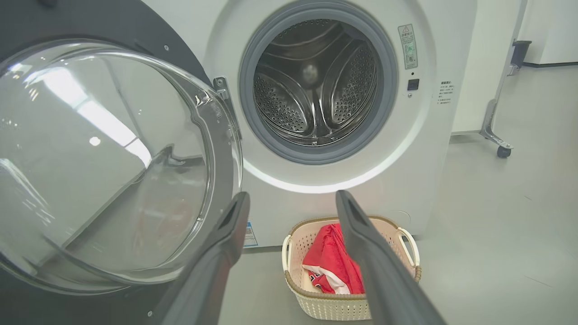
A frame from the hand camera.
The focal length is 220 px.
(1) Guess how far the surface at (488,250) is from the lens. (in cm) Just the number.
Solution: 68.6
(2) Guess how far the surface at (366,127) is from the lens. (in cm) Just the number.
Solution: 50.8
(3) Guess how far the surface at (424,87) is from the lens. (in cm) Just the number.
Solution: 45.2
